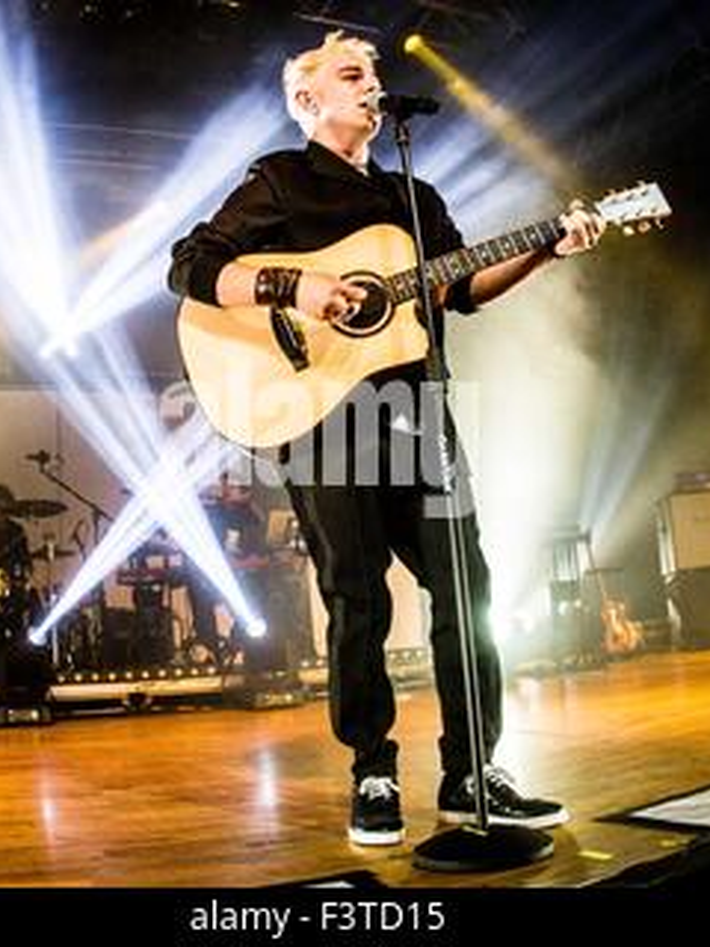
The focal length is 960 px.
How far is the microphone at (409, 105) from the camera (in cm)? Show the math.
Opposite edges: (367, 102), (439, 111)
True size parallel to the image plane ≈ 16.4 cm
Size in the image = √((439 - 367)² + (111 - 102)²) = 73 px
Distance from the camera = focal length × true size / size in the image = 960 × 16.4 / 73 = 215.7 cm
